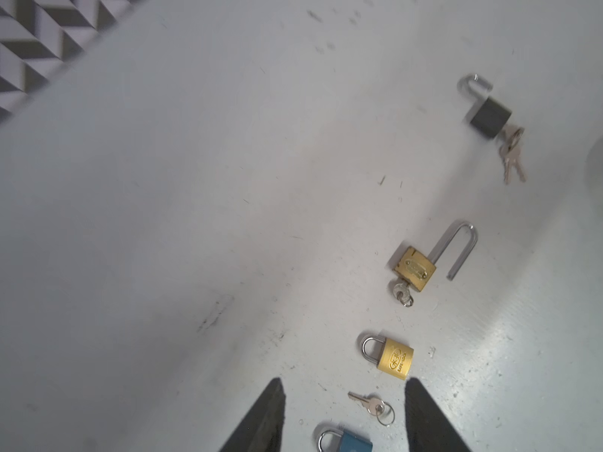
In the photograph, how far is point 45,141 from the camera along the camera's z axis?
30.4cm

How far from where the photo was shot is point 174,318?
0.235 metres

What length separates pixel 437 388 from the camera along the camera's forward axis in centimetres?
18.4

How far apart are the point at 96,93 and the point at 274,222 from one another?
0.232 metres

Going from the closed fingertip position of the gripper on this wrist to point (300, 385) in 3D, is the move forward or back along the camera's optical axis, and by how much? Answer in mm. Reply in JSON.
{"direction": "forward", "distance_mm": 114}

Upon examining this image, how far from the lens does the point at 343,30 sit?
291 millimetres

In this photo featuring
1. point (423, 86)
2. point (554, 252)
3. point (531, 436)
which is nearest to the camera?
point (531, 436)

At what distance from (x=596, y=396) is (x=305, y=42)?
415mm

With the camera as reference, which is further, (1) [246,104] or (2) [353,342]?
(1) [246,104]

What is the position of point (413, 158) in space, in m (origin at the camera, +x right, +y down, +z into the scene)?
(0.112, -0.061, 0.239)

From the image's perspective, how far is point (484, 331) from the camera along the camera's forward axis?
0.621 ft

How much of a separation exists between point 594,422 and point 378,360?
0.183 metres

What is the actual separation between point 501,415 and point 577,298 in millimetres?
119

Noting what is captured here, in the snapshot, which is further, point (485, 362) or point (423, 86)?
point (423, 86)

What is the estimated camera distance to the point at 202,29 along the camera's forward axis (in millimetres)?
317

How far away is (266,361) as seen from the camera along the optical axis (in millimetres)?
212

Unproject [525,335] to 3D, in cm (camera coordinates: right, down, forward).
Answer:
(19.1, 8.7, 18.3)

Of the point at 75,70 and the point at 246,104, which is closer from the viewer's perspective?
the point at 246,104

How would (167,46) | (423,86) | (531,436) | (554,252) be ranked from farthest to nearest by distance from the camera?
(167,46)
(423,86)
(554,252)
(531,436)

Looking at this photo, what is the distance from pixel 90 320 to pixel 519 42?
1.622 ft

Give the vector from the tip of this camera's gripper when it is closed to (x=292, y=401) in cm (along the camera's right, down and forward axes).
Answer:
(-2.1, 7.6, 11.2)

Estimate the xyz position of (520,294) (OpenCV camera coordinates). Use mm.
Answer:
(193, 56, 192)

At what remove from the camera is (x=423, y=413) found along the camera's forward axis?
0.066m

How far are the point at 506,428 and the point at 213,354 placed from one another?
0.812 ft

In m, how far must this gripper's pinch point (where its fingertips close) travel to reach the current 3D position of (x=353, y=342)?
0.125

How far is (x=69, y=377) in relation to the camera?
236mm

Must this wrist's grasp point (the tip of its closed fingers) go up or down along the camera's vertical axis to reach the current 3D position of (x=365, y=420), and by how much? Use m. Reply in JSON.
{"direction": "down", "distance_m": 0.088}
